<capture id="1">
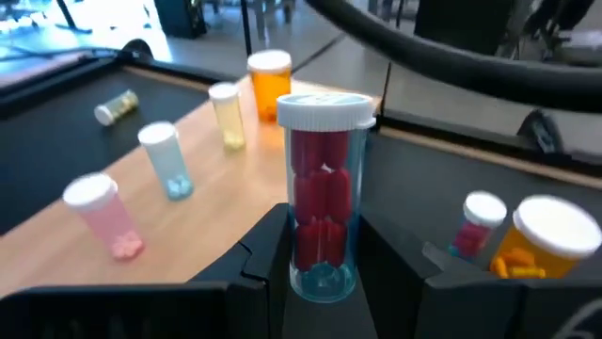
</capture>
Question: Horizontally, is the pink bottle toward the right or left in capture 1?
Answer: Left

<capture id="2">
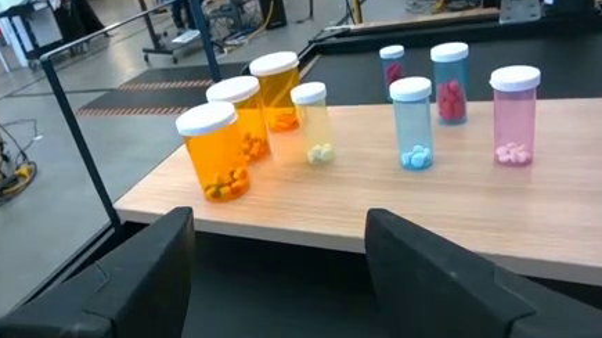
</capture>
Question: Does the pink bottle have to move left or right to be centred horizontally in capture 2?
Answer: Left

